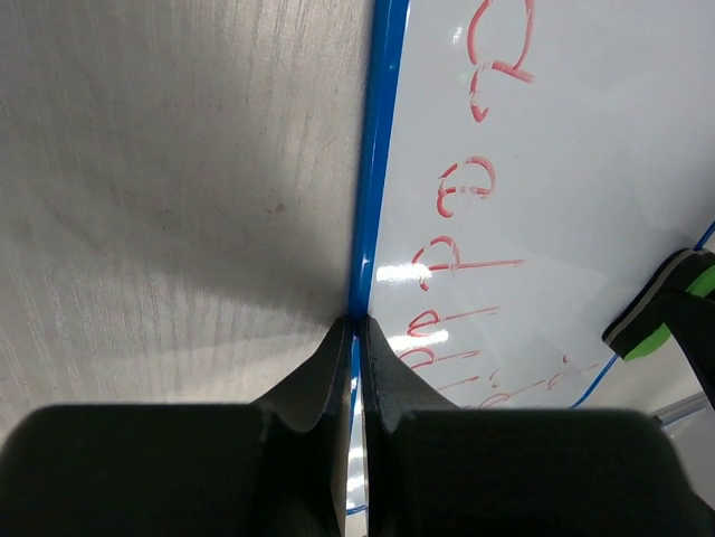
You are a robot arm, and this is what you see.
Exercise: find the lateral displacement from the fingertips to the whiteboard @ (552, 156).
right 0.062 m

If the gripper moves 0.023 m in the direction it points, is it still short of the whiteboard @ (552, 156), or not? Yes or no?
yes

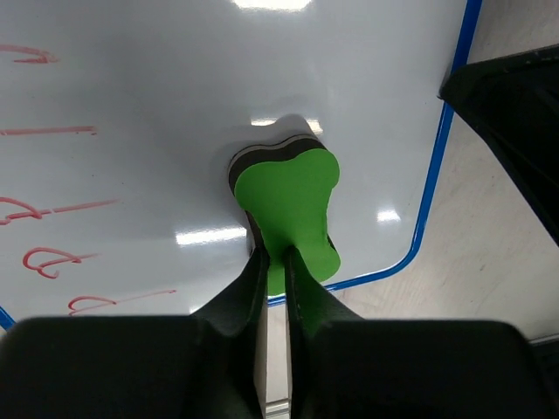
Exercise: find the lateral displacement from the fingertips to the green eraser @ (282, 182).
right 0.002 m

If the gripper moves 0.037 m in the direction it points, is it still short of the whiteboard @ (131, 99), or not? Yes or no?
no

